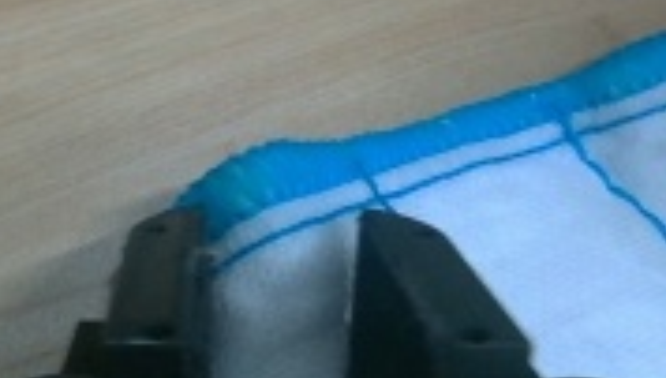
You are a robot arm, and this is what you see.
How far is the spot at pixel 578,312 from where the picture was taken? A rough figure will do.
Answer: About 12 cm.
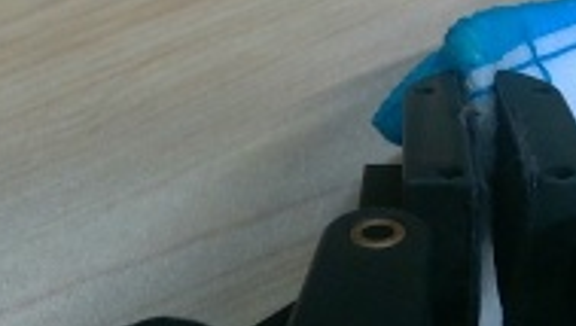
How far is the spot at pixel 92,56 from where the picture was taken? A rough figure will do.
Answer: About 13 cm.
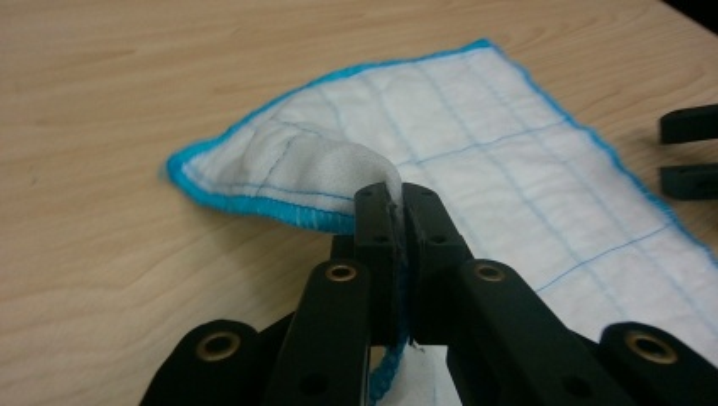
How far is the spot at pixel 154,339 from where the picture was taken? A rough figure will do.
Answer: About 14 cm.
